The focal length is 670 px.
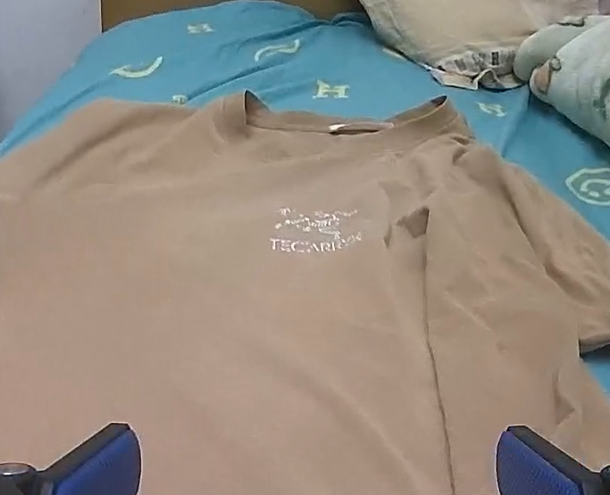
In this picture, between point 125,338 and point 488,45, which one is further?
point 488,45

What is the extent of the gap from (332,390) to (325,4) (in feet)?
2.74

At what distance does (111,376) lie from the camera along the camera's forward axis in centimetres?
33.3

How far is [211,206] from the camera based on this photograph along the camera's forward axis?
48.2 cm

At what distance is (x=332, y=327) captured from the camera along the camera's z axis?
0.37 m

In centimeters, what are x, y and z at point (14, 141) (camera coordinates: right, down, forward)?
(-28.3, -10.5, 60.2)

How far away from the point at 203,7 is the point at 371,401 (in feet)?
2.82

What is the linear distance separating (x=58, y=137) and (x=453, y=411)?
39.8 cm

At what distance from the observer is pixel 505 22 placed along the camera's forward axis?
2.890ft

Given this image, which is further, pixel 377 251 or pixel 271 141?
pixel 271 141

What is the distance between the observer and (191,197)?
49.4 cm

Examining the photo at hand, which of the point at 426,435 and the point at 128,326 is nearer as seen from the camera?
the point at 426,435

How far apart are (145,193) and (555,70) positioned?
537 mm

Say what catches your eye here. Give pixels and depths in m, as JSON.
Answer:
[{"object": "tan T-shirt", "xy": [226, 315], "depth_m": 0.380}]

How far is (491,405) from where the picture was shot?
12.79 inches

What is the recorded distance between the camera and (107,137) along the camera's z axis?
548 mm

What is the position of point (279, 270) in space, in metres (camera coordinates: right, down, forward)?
(-0.016, 0.015, 0.417)

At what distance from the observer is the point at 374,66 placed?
840 mm
